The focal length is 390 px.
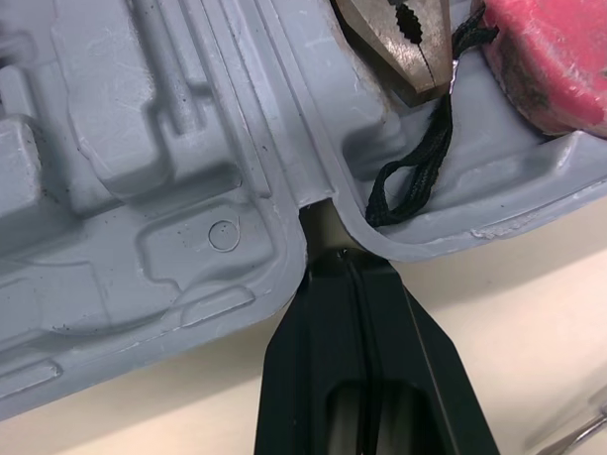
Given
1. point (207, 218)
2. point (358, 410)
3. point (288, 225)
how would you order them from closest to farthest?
point (358, 410) → point (288, 225) → point (207, 218)

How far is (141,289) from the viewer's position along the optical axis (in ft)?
0.34

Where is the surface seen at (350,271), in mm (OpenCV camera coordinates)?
(9, 9, 79)

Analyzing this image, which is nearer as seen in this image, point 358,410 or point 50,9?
point 358,410

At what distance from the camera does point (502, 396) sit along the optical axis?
0.11 m

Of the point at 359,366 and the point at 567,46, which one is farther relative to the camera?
the point at 567,46

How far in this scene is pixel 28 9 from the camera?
10.7cm

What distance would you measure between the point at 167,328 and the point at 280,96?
0.06 metres

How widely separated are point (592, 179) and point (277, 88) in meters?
0.07

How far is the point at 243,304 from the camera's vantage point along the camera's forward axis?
3.32 inches

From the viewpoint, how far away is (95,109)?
0.09 m

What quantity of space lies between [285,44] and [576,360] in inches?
4.58

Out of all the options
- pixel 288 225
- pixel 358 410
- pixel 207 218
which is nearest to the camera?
pixel 358 410

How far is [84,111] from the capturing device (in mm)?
91

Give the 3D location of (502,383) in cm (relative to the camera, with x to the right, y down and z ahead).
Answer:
(5.6, 4.4, 10.7)

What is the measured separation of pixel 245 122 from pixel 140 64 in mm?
30

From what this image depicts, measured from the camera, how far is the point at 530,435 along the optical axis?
0.346ft

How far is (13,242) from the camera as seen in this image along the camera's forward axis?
0.10m

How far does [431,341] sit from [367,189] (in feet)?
0.14

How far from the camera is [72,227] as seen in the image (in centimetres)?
10.3

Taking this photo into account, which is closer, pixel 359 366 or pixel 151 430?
pixel 359 366

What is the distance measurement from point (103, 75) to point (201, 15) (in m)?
0.03

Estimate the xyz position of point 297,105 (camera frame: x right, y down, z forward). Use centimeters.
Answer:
(-0.1, -2.8, 8.9)
